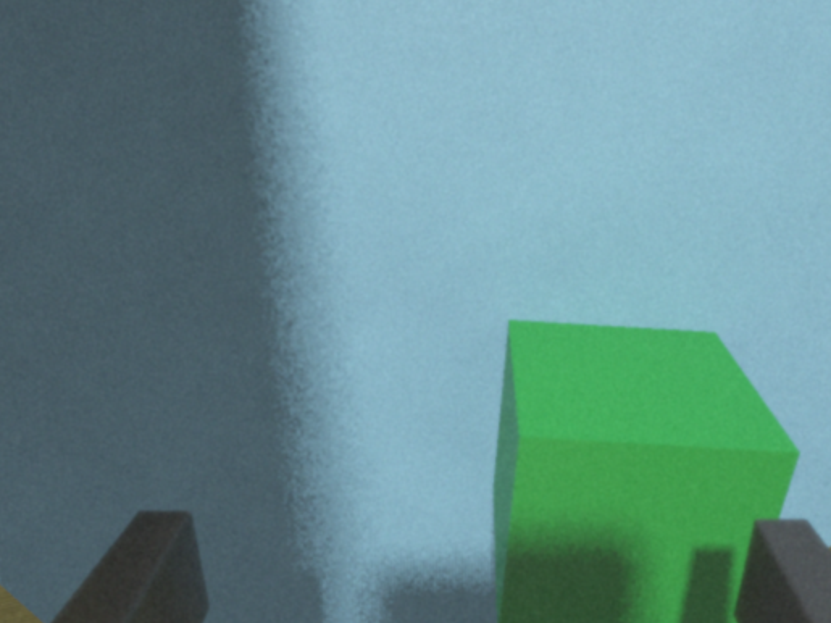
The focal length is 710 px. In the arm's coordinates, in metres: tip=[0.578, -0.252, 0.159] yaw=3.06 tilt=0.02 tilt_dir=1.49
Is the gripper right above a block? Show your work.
Block: at (628, 485)
Spot straight below the gripper: (474, 345)
Error right in the image ≈ 0.028 m
Error up in the image ≈ -0.003 m
Image right, in the arm's axes = (cos(yaw), sin(yaw)) = (cos(3.06), sin(3.06)) = (-0.997, 0.082)
Image up, in the arm's axes = (-sin(yaw), cos(yaw)) = (-0.082, -0.997)
Move = error right · image right + error up · image up = 0.028 · (-0.997, 0.082) + (-0.003) · (-0.082, -0.997) = (-0.028, 0.005) m
Goal = tip + move = (0.578, -0.252) + (-0.028, 0.005) = (0.550, -0.247) m
Distance to move = √((-0.028)² + 0.005²) = 0.028 m
Lined up (within 0.02 m)? 0.028 ≥ 0.02, so no
